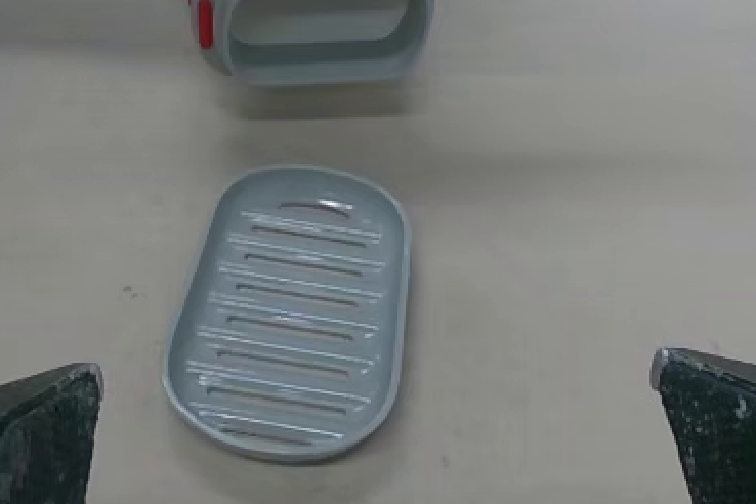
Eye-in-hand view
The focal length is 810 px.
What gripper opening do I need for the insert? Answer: About 56 millimetres.
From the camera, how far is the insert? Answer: About 204 millimetres.
